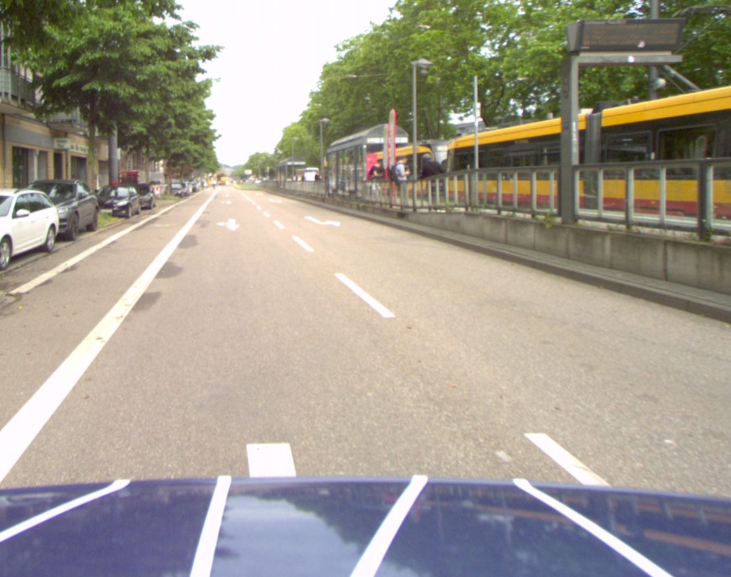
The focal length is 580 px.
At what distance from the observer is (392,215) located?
1911cm

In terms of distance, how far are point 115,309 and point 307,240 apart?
8.03 metres

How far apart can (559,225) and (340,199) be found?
18609 mm

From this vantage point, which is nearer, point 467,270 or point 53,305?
point 53,305

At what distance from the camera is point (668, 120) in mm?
16451

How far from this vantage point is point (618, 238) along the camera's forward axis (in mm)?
9004

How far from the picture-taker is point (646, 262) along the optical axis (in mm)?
8394

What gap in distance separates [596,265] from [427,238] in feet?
18.6

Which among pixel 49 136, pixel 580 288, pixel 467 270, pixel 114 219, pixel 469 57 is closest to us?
pixel 580 288

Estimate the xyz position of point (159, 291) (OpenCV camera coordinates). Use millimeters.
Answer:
(-3216, 85, 8645)

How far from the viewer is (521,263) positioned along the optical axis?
34.7ft

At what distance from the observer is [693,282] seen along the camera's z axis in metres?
7.70

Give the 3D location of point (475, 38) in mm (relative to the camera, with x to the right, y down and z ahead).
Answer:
(7267, -17244, 40534)

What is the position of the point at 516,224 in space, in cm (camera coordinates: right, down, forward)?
(264, -127, 1176)

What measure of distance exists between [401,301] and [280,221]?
546 inches

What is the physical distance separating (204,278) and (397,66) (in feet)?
139

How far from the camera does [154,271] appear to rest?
1037 cm

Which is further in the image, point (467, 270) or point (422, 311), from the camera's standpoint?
point (467, 270)

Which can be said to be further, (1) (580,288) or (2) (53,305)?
(1) (580,288)

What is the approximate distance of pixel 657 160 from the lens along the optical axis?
16.9 meters

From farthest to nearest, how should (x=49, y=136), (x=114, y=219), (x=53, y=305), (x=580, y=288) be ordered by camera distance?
1. (x=49, y=136)
2. (x=114, y=219)
3. (x=580, y=288)
4. (x=53, y=305)

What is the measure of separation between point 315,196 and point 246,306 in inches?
1086

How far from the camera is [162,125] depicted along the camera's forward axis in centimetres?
3636
